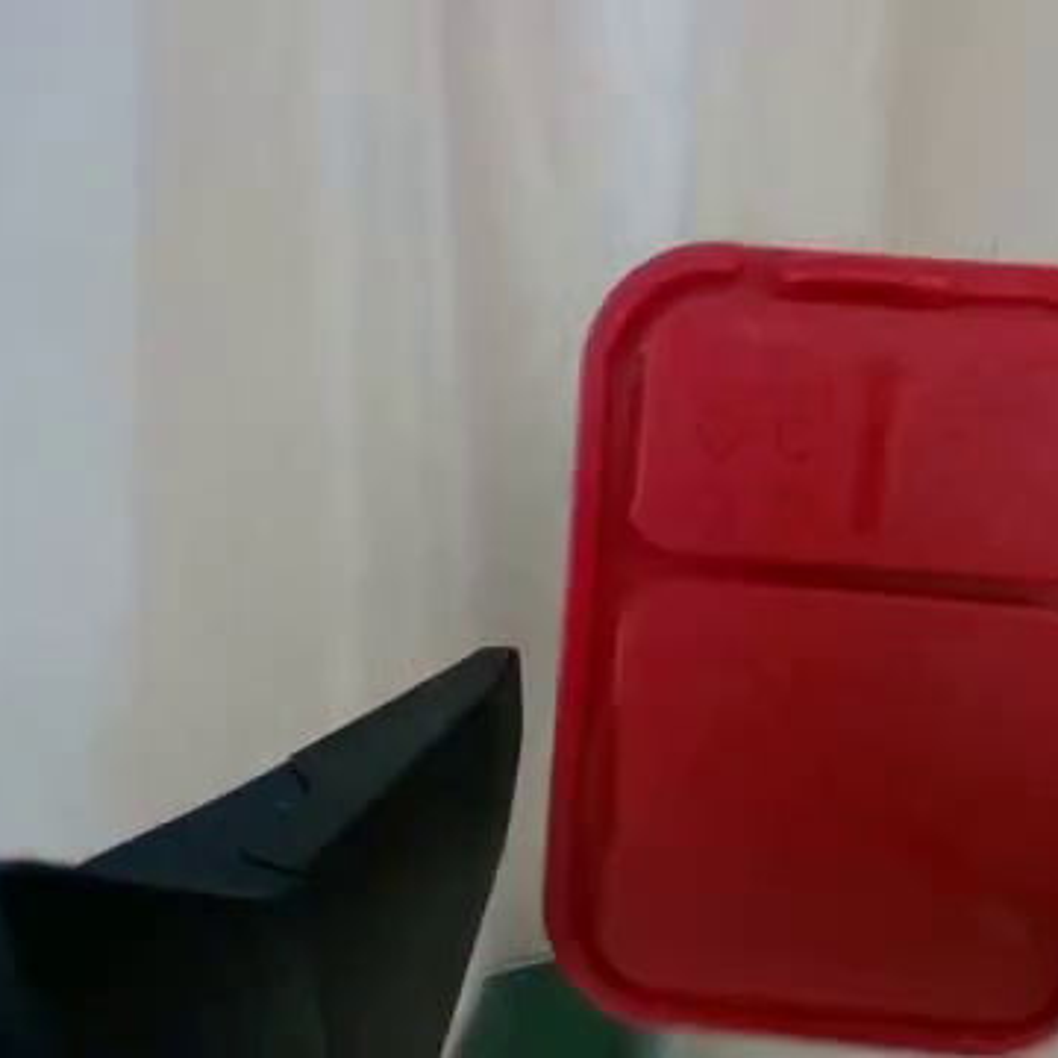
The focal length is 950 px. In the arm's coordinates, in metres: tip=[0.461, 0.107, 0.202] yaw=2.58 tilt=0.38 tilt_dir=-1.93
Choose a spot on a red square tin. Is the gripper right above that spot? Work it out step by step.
Red square tin: pixel (856, 642)
Where the gripper would land: (745, 705)
Offset right in the picture ≈ 0.009 m
Offset up in the picture ≈ 0.009 m
Picture right, in the arm's axes = (cos(yaw), sin(yaw)) = (cos(2.58), sin(2.58)) = (-0.846, 0.533)
Picture up, in the arm's axes = (-sin(yaw), cos(yaw)) = (-0.533, -0.846)
Move = offset right * picture right + offset up * picture up = 0.009 * (-0.846, 0.533) + 0.009 * (-0.533, -0.846) = (-0.012, -0.003) m
Goal = tip + move = (0.461, 0.107) + (-0.012, -0.003) = (0.449, 0.104) m
Length of the move = sqrt((-0.012)^2 + (-0.003)^2) = 0.012 m
Lined up (within 0.02 m)? 0.012 < 0.02, so yes
